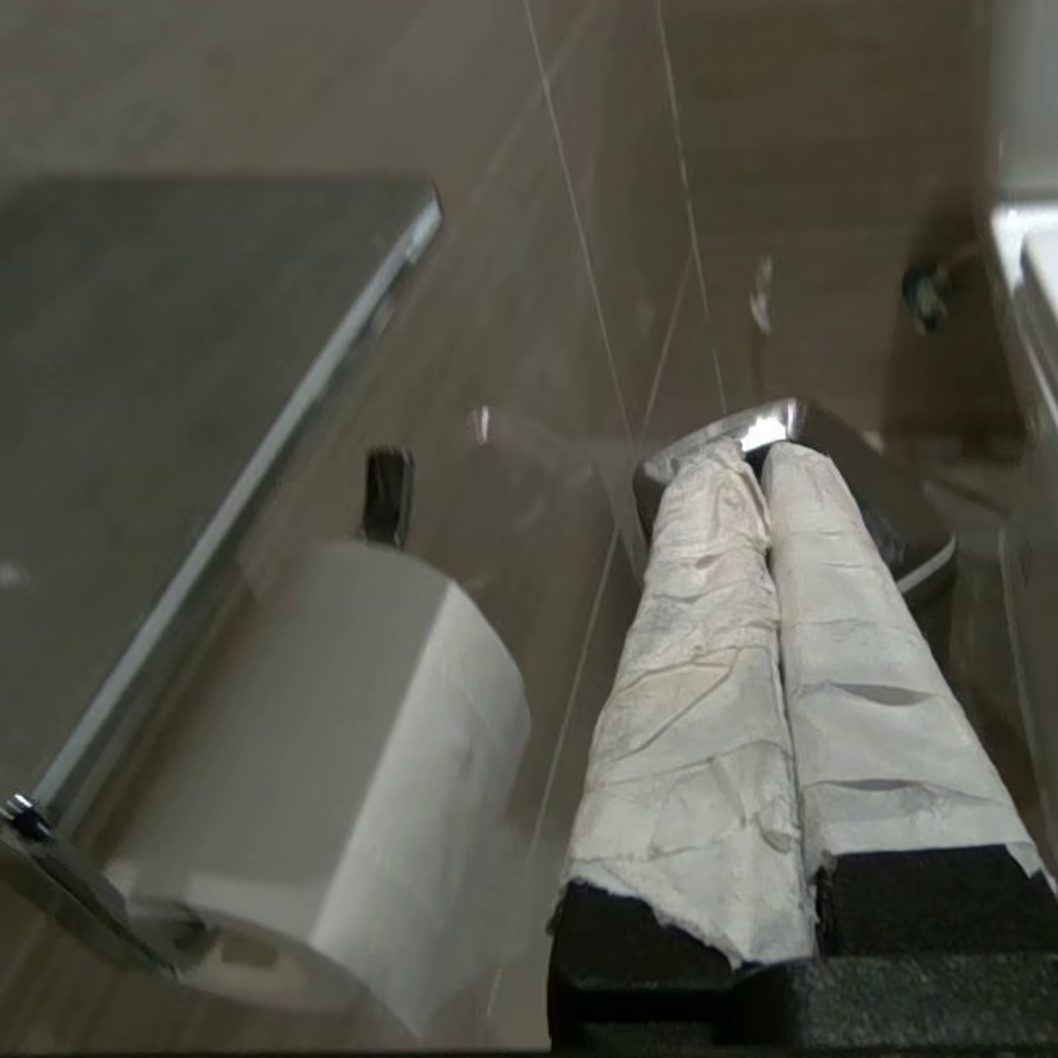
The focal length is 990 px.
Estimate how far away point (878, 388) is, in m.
1.067
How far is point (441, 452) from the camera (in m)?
0.420
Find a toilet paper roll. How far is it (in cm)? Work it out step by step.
Position in the image: (314, 832)
Endpoints: (248, 999), (472, 603)
Size in pixels = √((472 − 248)² + (999 − 603)²) = 455 px
Physical size ≈ 10.2 cm
Depth = focal length × physical size / size in pixels = 990 × 10.2 / 455 = 22.2 cm
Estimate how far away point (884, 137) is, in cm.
86.6
